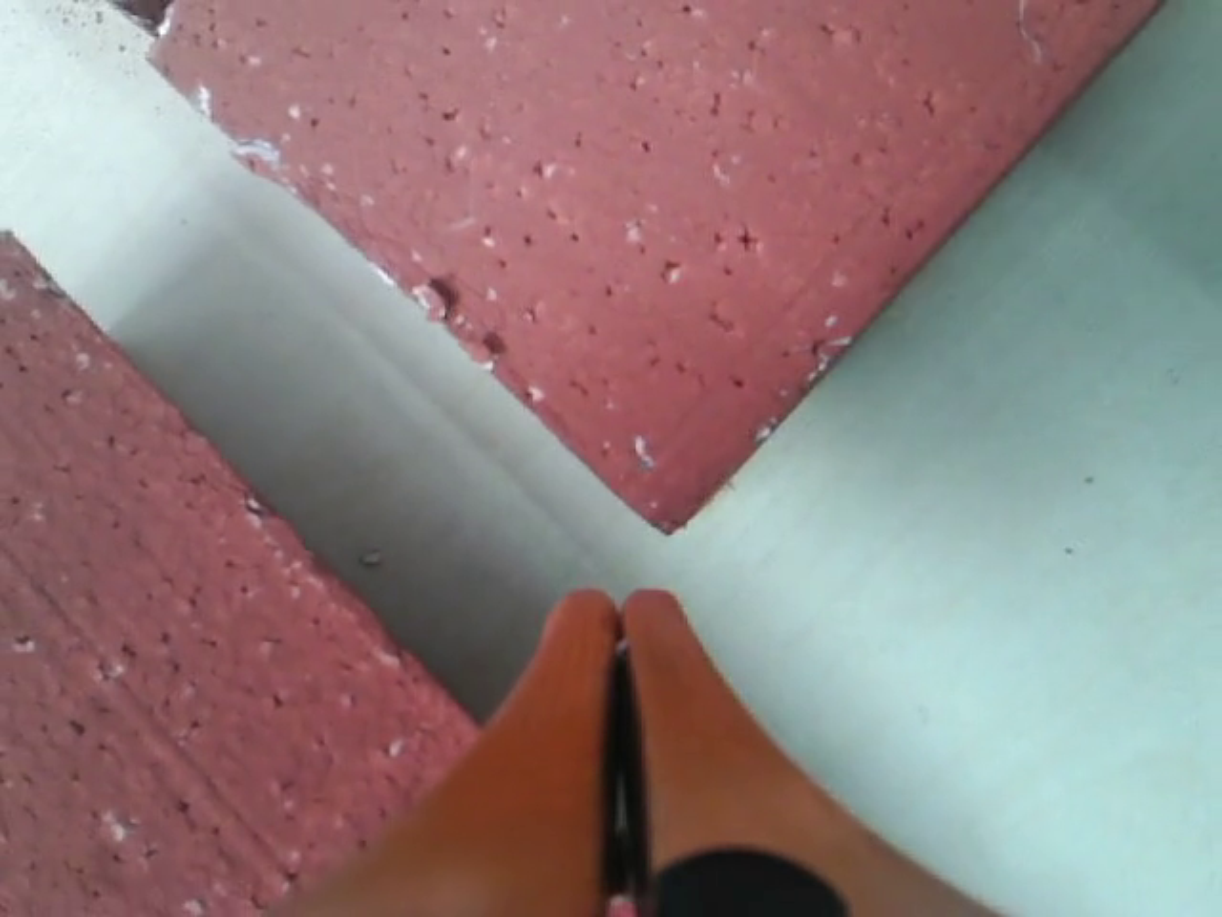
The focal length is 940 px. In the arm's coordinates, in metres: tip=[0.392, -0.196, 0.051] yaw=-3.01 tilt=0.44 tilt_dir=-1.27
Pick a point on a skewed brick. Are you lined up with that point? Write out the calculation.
Skewed brick: pixel (155, 652)
Going straight down, the gripper lands at: (640, 607)
Offset right in the image ≈ -0.066 m
Offset up in the image ≈ 0.000 m
Image right, in the arm's axes = (cos(yaw), sin(yaw)) = (cos(-3.01), sin(-3.01)) = (-0.991, -0.131)
Image up, in the arm's axes = (-sin(yaw), cos(yaw)) = (0.131, -0.991)
Move = offset right × image right + offset up × image up = -0.066 × (-0.991, -0.131) + 0.000 × (0.131, -0.991) = (0.065, 0.009) m
Target = tip + move = (0.392, -0.196) + (0.065, 0.009) = (0.457, -0.187) m
Distance to move = √(0.065² + 0.009²) = 0.066 m
Lined up (within 0.02 m)? 0.066 ≥ 0.02, so no
